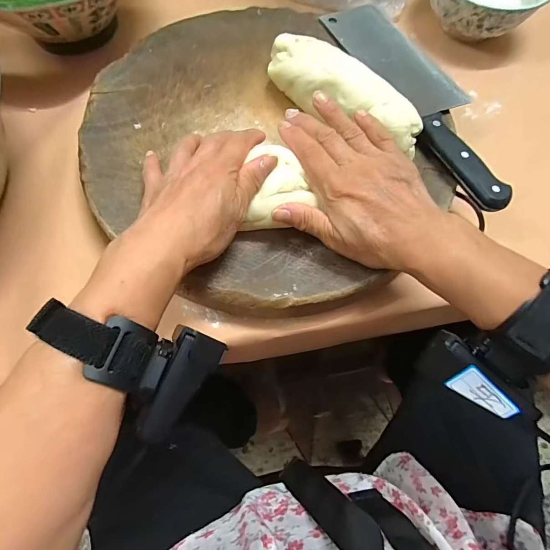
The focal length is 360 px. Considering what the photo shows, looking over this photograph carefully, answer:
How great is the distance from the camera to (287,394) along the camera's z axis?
3.116ft

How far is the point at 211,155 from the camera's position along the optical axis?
0.27 m

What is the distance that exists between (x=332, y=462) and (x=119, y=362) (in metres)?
0.84

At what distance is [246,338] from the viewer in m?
0.31

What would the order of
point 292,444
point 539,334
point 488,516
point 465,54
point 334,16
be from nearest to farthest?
point 539,334
point 488,516
point 334,16
point 465,54
point 292,444

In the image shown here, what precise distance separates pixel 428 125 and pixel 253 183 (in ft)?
0.61

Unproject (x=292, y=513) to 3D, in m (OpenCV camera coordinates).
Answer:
(0.015, 0.216, 0.324)

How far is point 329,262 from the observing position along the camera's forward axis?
0.967ft

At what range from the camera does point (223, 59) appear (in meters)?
0.38

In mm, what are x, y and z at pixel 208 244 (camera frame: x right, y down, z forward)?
(-45, -20, 241)

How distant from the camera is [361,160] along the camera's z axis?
269mm

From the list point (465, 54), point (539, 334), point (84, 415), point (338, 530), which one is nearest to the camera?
point (84, 415)

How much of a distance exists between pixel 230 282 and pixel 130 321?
9.6 centimetres

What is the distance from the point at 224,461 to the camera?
44.8 cm

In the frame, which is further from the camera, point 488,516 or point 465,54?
point 465,54

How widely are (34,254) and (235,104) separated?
23.7cm

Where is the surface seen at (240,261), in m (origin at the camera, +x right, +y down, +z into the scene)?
(-0.028, -0.011, 0.292)

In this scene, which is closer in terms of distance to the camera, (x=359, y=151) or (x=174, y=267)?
(x=174, y=267)

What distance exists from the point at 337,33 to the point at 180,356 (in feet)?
1.26

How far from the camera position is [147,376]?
0.22 meters

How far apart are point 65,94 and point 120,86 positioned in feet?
0.34

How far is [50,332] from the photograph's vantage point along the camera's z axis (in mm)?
196
